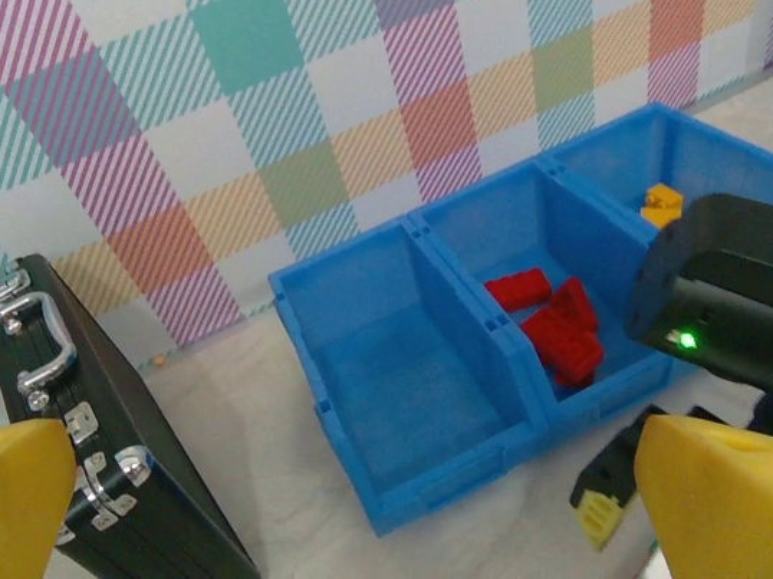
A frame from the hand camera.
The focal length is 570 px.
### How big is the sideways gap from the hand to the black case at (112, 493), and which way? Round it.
left by 13 cm

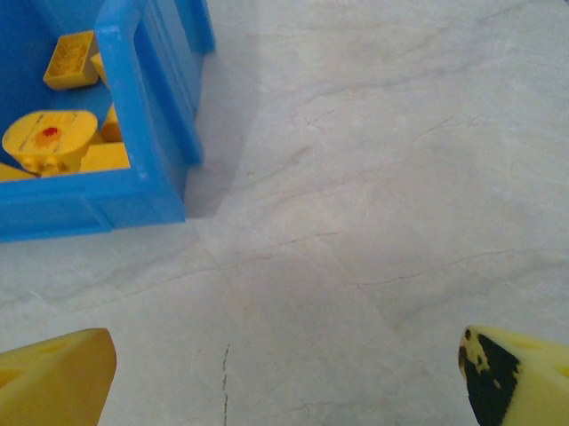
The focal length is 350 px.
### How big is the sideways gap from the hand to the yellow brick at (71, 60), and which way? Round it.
left by 18 cm

